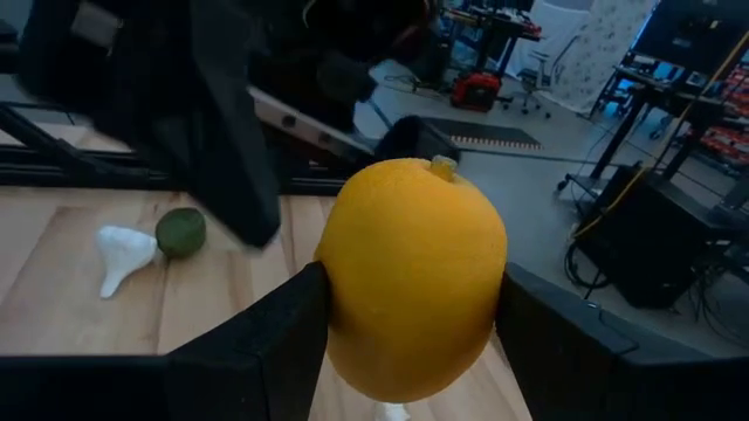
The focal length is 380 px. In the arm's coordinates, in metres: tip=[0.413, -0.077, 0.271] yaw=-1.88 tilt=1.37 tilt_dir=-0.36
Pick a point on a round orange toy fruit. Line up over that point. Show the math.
Round orange toy fruit: pixel (411, 275)
Where the gripper would land: (415, 277)
Gap right in the picture ~ -0.006 m
Gap up in the picture ~ -0.017 m
Picture right, in the arm's axes = (cos(yaw), sin(yaw)) = (cos(-1.88), sin(-1.88)) = (-0.304, -0.953)
Picture up, in the arm's axes = (-sin(yaw), cos(yaw)) = (0.953, -0.304)
Move = gap right * picture right + gap up * picture up = -0.006 * (-0.304, -0.953) + (-0.017) * (0.953, -0.304) = (-0.014, 0.011) m
New position = tip + move = (0.413, -0.077) + (-0.014, 0.011) = (0.399, -0.066) m
Distance to move = sqrt((-0.014)**2 + 0.011**2) = 0.018 m
Lined up to begin with (within 0.02 m)? 0.018 < 0.02, so yes
